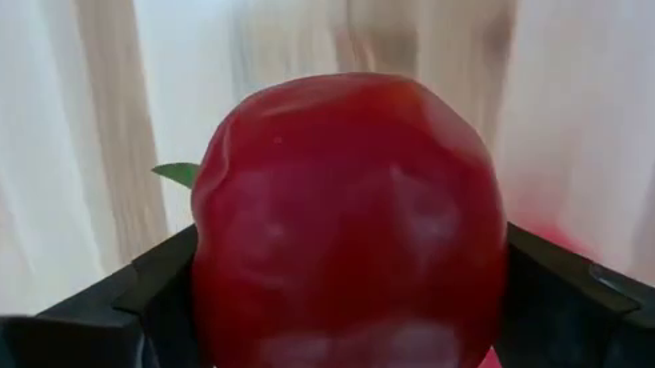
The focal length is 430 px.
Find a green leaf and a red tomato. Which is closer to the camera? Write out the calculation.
Green leaf: pixel (180, 171), depth ≈ 23.2 cm
Red tomato: pixel (350, 267), depth ≈ 7.0 cm
Depths: 7.0 < 23.2
Closer to the camera: red tomato
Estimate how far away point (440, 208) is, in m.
0.071
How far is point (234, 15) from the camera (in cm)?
20.0
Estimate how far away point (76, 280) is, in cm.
26.3
